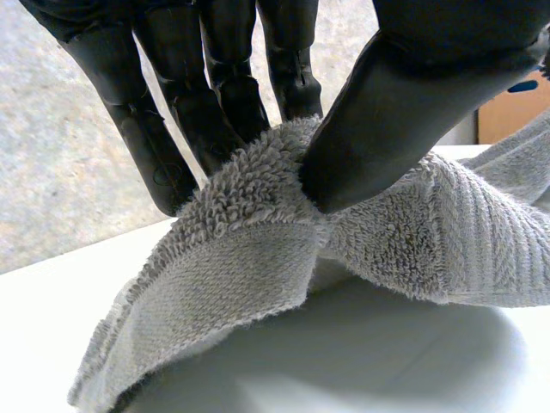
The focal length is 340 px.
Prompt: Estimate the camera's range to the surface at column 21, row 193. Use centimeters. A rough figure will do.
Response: Estimated at 51 centimeters.

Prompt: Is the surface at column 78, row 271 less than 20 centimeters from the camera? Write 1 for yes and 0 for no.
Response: 0

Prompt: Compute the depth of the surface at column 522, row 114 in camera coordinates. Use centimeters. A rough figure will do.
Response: Its depth is about 120 centimeters.

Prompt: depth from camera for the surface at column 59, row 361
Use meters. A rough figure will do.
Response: Estimated at 0.30 meters.

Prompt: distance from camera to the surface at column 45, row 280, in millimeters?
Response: I'd estimate 471 millimeters.

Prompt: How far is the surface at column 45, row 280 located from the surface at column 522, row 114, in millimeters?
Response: It comes to 1479 millimeters.

